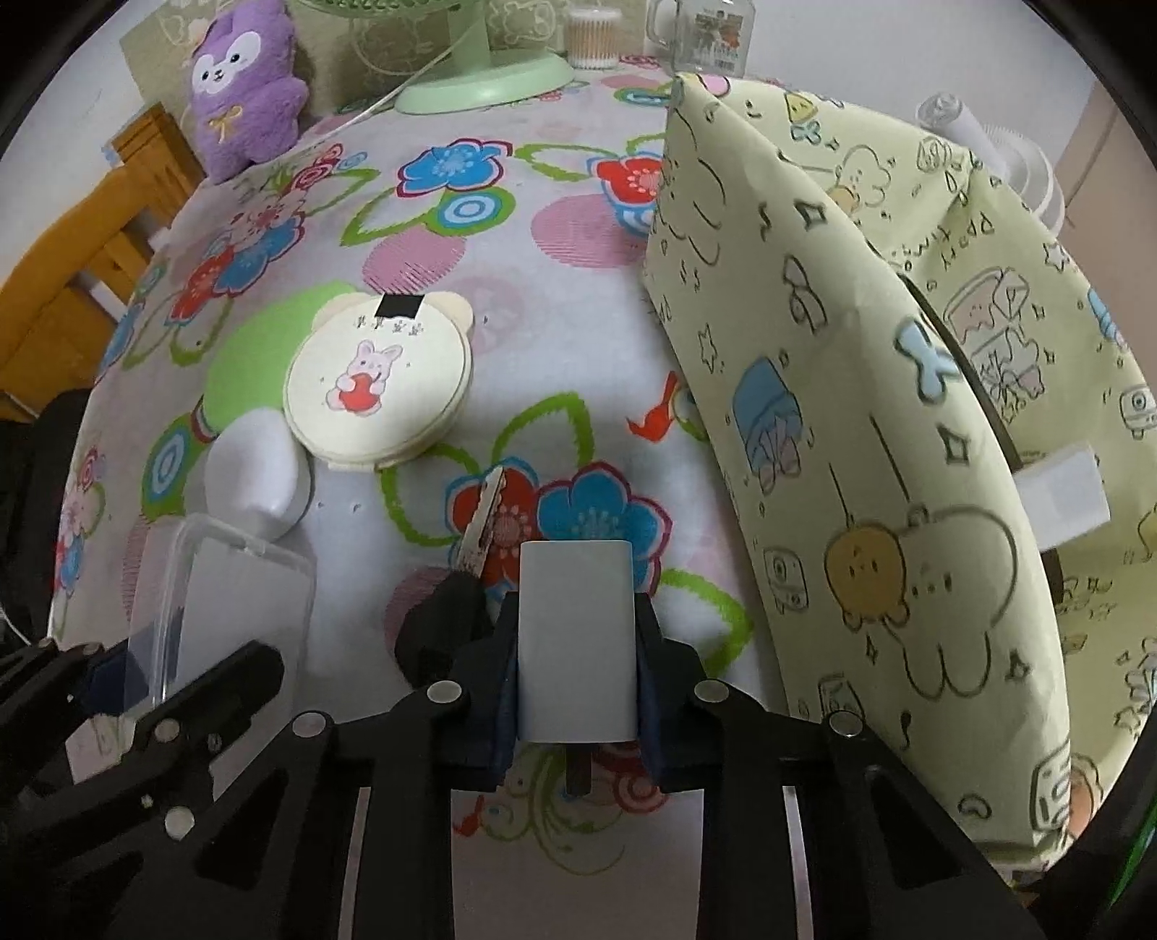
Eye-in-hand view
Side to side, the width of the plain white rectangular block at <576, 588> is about 25 millimeters.
